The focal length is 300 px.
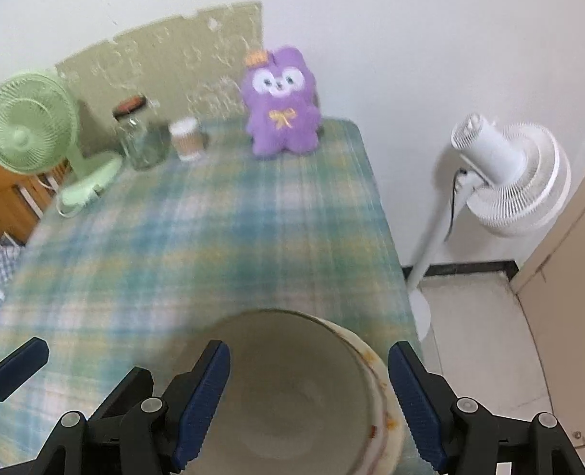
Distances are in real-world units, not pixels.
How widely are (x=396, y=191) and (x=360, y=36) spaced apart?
45.3 centimetres

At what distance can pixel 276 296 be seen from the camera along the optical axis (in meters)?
0.341

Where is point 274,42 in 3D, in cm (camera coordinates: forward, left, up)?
(49.8, 4.0, 39.0)

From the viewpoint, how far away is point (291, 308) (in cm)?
33.0

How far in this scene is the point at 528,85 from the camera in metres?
0.497

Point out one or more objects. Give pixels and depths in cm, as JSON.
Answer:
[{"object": "white floor fan", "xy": [507, 176], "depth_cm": 48.7}, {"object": "cream bowl", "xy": [290, 396], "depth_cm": 15.2}]

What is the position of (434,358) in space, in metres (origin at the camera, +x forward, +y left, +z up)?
(0.942, -0.529, -0.441)

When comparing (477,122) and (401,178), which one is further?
(401,178)

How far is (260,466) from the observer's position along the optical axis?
0.127m

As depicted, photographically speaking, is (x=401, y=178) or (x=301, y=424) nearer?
(x=301, y=424)

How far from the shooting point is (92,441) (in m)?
0.058

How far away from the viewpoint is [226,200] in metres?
0.461

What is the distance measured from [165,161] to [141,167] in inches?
2.08

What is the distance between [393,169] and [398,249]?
0.366 meters

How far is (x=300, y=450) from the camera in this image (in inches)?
5.16

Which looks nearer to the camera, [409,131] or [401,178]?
[409,131]

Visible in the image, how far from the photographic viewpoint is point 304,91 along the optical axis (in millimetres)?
490

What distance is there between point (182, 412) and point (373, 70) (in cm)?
65.5
